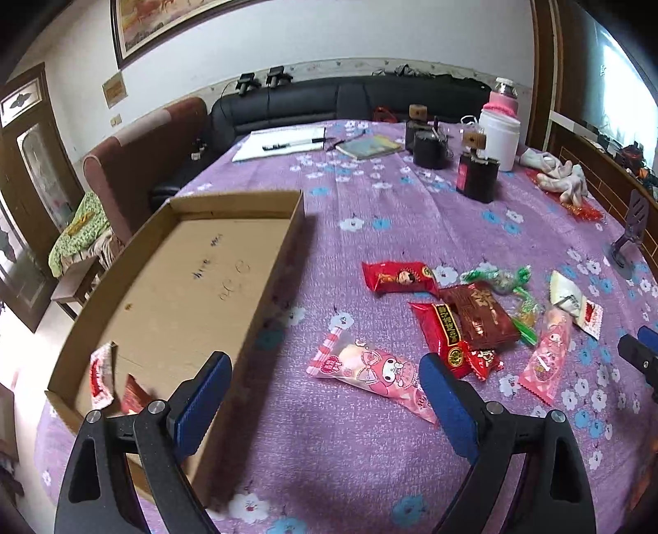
> hey which is further back, the white tub seen at (500, 138) or the pink cartoon packet seen at (370, 370)
Use a full sentence.
In terms of distance to the camera, between the white tub seen at (500, 138) and the pink cartoon packet seen at (370, 370) the larger belongs to the white tub.
> From where the camera is, is the spot at (214, 159) the more distant one compared to the spot at (314, 392)? Yes or no?
Yes.
> Distance between the pink cartoon packet seen at (370, 370) and the white tub seen at (500, 138) please
Use a full sentence.
Going straight from the pink cartoon packet seen at (370, 370) to the white tub seen at (500, 138) covers 17.6 inches.
> Tell me which of the spot at (249, 118) and the spot at (468, 221) is more distant from the lens. Use a full sentence.
Ranking the spot at (249, 118) and the spot at (468, 221) by depth, the farther comes out as the spot at (249, 118).
> Looking at this photo, what's the depth of the spot at (513, 224)? Use a full sentence.
The picture puts the spot at (513, 224) at a depth of 9.9 inches.
